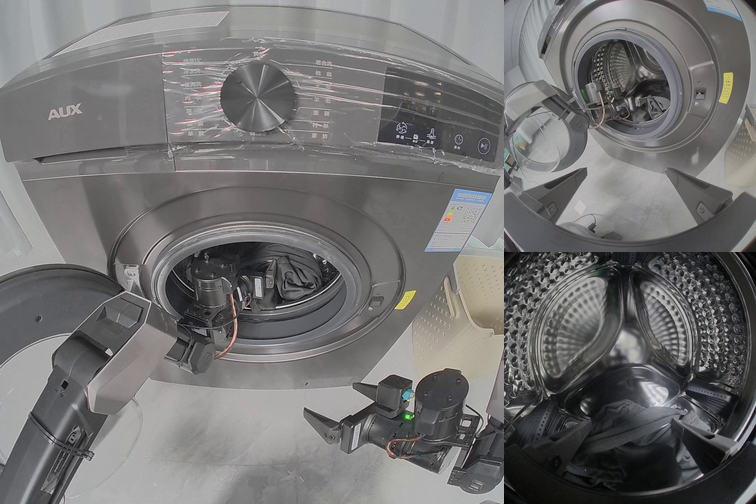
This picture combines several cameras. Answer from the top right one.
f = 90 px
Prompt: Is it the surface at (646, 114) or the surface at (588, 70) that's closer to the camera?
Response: The surface at (588, 70), it seems.

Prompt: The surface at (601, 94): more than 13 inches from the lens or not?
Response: no

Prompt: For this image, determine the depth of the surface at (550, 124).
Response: The depth is 9.4 inches.

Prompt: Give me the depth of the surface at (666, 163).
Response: 13.0 inches from the camera.

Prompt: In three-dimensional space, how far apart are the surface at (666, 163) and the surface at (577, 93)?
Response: 17.5 inches or so.

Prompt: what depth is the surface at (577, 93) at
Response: Depth: 10.4 inches.

